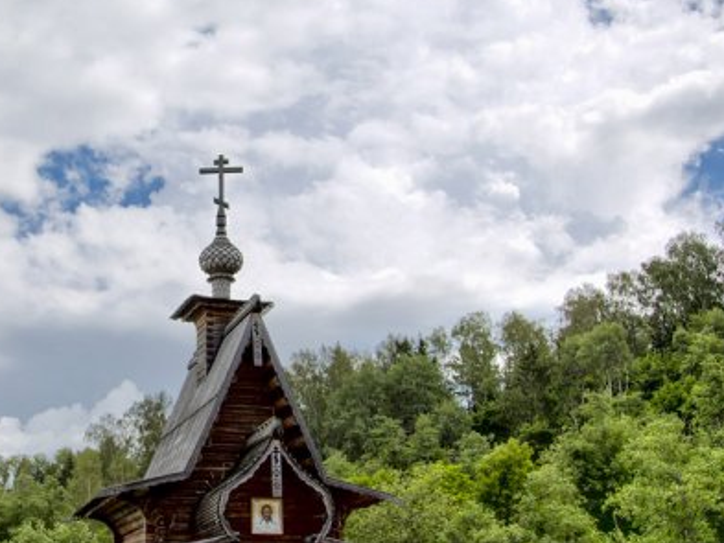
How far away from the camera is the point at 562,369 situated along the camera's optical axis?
82164mm

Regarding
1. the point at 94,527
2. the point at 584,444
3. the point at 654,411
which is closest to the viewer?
the point at 94,527

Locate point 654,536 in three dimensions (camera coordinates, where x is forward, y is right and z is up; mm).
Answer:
(41627, 11068, -10313)

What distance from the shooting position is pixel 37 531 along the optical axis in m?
45.8

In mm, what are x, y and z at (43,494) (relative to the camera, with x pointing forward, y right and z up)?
(66389, -21798, -15417)

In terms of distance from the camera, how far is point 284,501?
74.7 ft

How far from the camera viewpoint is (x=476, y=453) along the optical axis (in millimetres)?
65160

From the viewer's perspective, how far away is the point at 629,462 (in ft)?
173

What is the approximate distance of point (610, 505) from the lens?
5309 centimetres

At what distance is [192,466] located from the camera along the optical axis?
2247 centimetres

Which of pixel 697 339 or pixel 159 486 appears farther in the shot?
pixel 697 339

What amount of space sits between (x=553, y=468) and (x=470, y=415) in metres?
33.3

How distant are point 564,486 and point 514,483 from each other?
23.6 ft

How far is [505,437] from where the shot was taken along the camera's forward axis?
78816 mm

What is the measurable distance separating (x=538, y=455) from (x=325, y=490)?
152 feet

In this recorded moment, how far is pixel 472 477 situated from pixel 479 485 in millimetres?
4532

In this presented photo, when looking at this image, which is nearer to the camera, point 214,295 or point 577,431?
point 214,295

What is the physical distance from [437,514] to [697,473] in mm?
11574

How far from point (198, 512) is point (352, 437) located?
57.2 m

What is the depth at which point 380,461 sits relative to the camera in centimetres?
6634

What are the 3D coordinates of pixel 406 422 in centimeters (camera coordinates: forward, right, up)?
(8162, 324, -1204)

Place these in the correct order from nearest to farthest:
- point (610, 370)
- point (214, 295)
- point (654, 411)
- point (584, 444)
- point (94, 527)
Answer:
point (214, 295), point (94, 527), point (584, 444), point (654, 411), point (610, 370)

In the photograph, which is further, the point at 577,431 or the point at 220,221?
the point at 577,431
